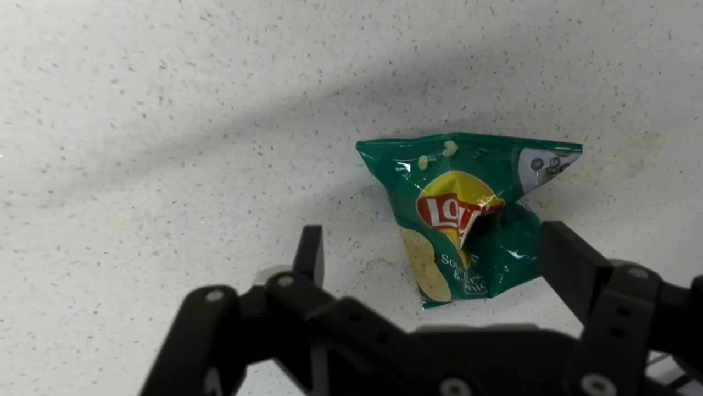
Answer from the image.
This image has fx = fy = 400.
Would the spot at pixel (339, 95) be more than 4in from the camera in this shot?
yes
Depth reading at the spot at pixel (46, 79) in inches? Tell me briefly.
The z-distance from the camera to the spot at pixel (46, 79) is 8.3in.
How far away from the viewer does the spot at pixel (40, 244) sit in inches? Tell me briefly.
The depth of the spot at pixel (40, 244) is 9.5in.
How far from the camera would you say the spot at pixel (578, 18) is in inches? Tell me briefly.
From the viewpoint of this photo, the spot at pixel (578, 18) is 10.9in away.
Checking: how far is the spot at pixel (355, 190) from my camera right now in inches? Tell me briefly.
Along the camera's viewing axis, the spot at pixel (355, 190) is 11.0in out.
